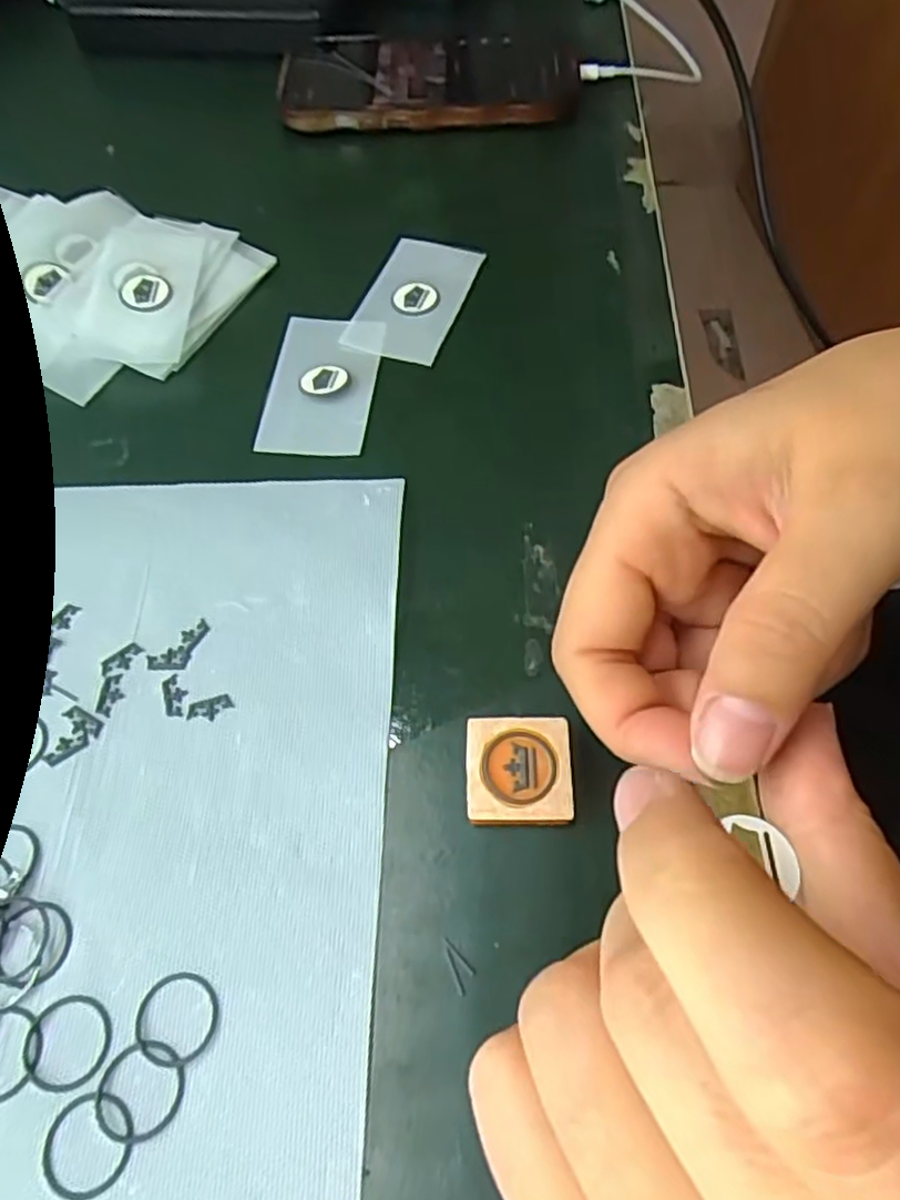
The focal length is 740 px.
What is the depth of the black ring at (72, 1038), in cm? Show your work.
Edge pixels: (67, 996), (67, 1092)
True size across the view ≈ 2.4 cm
Size in pixels = 1092 − 996 = 96 px
Distance = focal length × true size ÷ size in pixels = 740 × 2.4 ÷ 96 = 18.5 cm
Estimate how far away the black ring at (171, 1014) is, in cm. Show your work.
Edge pixels: (177, 972), (177, 1067)
True size across the view ≈ 2.4 cm
Size in pixels = 1067 − 972 = 95 px
Distance = focal length × true size ÷ size in pixels = 740 × 2.4 ÷ 95 = 18.7 cm
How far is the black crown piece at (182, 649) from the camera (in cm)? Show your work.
Edge pixels: (147, 669), (210, 628)
True size across the view ≈ 2.4 cm
Size in pixels = √((210 − 147)² + (669 − 628)²) = 75 px
Distance = focal length × true size ÷ size in pixels = 740 × 2.4 ÷ 75 = 23.7 cm
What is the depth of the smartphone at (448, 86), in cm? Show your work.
Edge pixels: (278, 86), (581, 80)
True size across the view ≈ 15.8 cm
Size in pixels = √((581 − 278)² + (86 − 80)²) = 303 px
Distance = focal length × true size ÷ size in pixels = 740 × 15.8 ÷ 303 = 38.6 cm
